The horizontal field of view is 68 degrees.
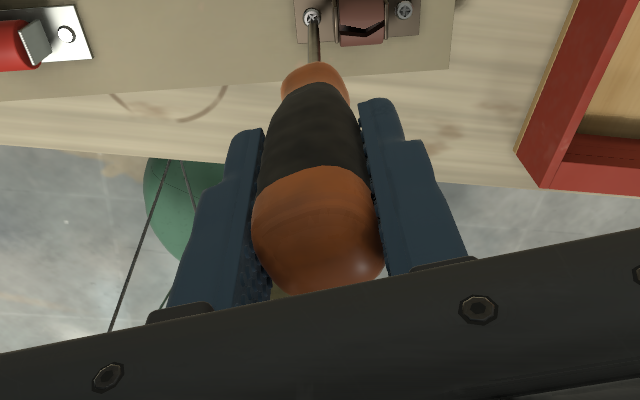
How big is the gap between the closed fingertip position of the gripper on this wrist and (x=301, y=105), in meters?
0.016

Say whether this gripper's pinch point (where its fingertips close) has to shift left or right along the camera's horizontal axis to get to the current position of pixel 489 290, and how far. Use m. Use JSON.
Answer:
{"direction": "right", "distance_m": 0.023}

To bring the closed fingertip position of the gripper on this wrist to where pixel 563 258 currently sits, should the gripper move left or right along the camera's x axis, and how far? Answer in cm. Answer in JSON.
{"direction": "right", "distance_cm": 3.3}

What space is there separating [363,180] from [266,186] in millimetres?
23

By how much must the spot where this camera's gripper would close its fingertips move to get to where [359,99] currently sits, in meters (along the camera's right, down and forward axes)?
(0.033, -0.064, 0.237)

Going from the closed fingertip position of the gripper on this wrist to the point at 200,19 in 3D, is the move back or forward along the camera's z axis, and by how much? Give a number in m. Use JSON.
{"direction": "forward", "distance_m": 0.130}

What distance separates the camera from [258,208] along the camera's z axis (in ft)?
0.353

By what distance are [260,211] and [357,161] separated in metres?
0.028

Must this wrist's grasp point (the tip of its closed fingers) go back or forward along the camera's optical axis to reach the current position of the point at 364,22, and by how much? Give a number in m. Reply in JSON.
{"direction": "forward", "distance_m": 0.102}

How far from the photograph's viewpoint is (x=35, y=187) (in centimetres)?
136.3

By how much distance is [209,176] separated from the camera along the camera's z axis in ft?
3.598

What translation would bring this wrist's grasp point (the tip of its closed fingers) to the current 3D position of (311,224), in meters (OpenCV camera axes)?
(-0.001, 0.024, -0.051)

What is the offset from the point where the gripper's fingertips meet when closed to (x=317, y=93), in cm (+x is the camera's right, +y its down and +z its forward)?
(0.0, -1.4, -0.7)

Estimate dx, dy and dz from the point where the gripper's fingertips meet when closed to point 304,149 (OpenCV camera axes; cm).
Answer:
(-0.3, 0.6, -3.5)

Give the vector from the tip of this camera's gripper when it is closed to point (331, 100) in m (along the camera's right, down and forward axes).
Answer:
(0.004, -0.011, -0.011)

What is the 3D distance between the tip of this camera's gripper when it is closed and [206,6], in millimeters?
170

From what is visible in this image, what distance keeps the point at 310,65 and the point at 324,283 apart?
9.5 cm

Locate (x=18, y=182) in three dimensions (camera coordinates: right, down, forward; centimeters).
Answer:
(-86.0, -5.0, 135.1)

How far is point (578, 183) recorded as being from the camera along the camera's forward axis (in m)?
0.371

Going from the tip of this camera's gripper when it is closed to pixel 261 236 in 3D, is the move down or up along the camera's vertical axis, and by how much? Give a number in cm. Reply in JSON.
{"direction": "down", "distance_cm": 2.7}
